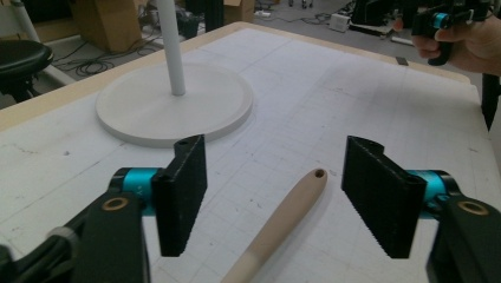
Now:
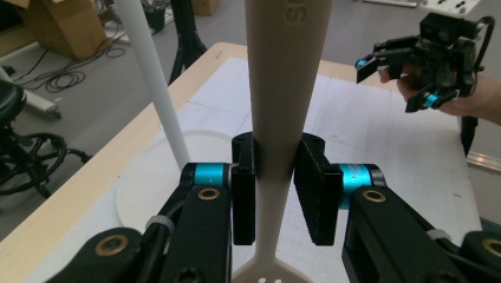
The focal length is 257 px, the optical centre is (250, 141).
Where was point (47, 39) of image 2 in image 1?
[89, 34]
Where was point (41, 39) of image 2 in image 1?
[84, 32]
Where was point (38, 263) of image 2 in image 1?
[1, 132]
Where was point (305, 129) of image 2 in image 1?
[311, 79]
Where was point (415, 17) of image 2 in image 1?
hidden
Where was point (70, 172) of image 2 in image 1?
hidden
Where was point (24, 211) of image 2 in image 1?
hidden
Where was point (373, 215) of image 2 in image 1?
on the gripper
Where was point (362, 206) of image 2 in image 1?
on the gripper
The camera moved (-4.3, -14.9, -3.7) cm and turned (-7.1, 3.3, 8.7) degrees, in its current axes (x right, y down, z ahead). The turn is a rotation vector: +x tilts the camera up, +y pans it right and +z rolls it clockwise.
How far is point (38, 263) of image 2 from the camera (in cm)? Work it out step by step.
In image 1: (1, 132)
Lens distortion: small
Corrected for the turn = (1, 132) rotated by (7.1, -3.3, -8.7) degrees = (-31, 140)
Shift in y = 140 − 263 = -123 px
Pixels from centre = 140 − 141 = -1 px
Depth = (focal length × move down − pixels from centre × move ahead) ÷ shift = (257 × (-14.9) − (-1) × (-3.7)) ÷ (-123) = (-3829.3 − 3.7) ÷ (-123) = -3833 ÷ (-123) = 31.2 cm
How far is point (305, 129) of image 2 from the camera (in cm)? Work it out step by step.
In image 1: (311, 79)
Lens distortion: small
Corrected for the turn = (311, 79) rotated by (7.1, -3.3, -8.7) degrees = (285, 37)
Shift in y = 37 − 129 = -92 px
Pixels from centre = 37 − 141 = -104 px
Depth = (focal length × move down − pixels from centre × move ahead) ÷ shift = (257 × (-14.9) − (-104) × (-3.7)) ÷ (-92) = (-3829.3 − 384.8) ÷ (-92) = -4214.1 ÷ (-92) = 45.8 cm
